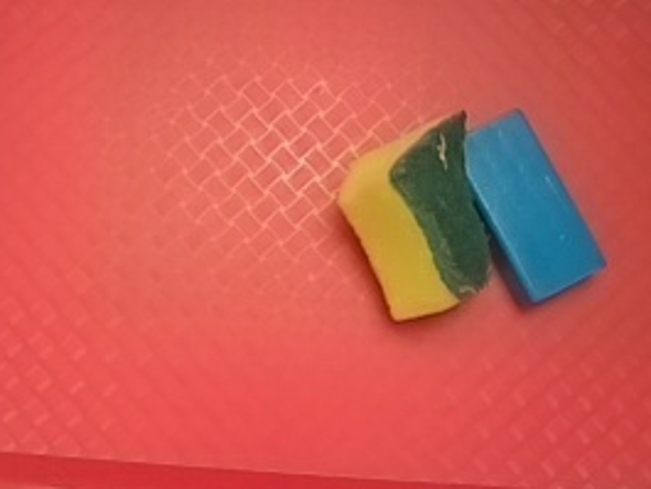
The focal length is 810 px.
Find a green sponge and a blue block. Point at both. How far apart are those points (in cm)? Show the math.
Green sponge: pixel (416, 219), depth: about 24.6 cm
Blue block: pixel (534, 205), depth: about 26.5 cm
Offset across the image: about 4.4 cm
Depth offset = 26.5 - 24.6 = 1.9 cm
Total distance = sqrt(offset across the image^2 + depth offset^2) = sqrt(4.4^2 + 1.9^2) = 4.8 cm
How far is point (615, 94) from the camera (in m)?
0.286
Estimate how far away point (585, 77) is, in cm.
28.7
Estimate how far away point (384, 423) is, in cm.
28.0
